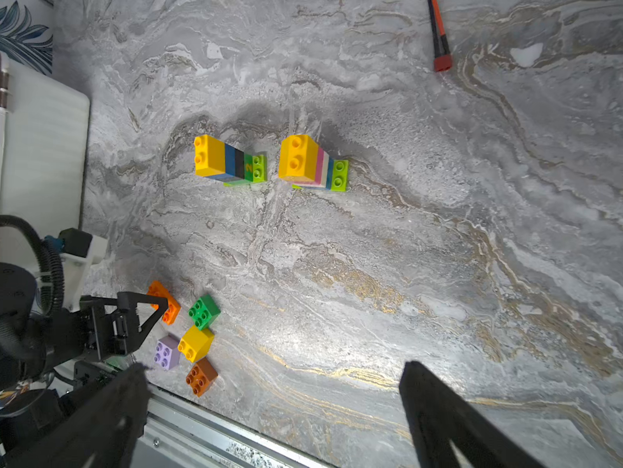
The camera is separated from the surface at (350, 56) by 0.300 meters.
Of the surface at (274, 428) and the surface at (432, 149), nearest the camera position is the surface at (432, 149).
Ranking the surface at (179, 292) and the surface at (293, 95) by depth, the farther comes out as the surface at (179, 292).
